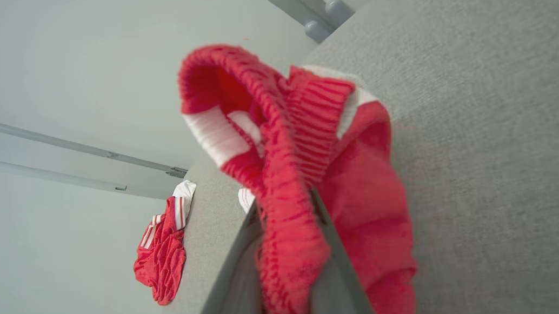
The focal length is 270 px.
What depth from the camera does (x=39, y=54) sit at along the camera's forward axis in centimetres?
68.2

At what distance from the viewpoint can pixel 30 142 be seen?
1.021 m

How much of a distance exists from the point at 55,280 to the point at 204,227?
713mm

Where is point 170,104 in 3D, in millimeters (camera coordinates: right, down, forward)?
(-361, -173, 881)

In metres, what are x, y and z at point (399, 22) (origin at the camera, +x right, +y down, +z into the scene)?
(0.107, -0.120, 0.240)

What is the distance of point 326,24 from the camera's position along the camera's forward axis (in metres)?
0.618

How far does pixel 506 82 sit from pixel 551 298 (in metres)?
0.116

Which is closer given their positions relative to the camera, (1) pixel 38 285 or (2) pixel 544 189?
(2) pixel 544 189

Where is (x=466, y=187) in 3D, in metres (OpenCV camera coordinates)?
(0.110, 0.018, 0.156)

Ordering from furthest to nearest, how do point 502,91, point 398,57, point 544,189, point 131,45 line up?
point 131,45 > point 398,57 > point 502,91 > point 544,189

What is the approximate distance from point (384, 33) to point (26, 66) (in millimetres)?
940

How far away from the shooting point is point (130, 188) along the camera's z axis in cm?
99.3

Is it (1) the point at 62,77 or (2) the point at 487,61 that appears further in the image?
(1) the point at 62,77

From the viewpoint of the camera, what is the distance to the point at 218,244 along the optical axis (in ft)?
1.261

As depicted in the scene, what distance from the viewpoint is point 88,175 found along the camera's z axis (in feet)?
3.480

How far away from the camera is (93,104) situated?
2.854 ft

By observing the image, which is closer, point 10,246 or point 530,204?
point 530,204

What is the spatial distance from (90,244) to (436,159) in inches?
41.35

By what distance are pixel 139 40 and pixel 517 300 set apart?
786mm

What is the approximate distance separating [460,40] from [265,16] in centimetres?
49.9

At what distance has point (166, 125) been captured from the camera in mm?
989

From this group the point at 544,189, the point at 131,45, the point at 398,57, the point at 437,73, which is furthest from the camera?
the point at 131,45

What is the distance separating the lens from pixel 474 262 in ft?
0.468
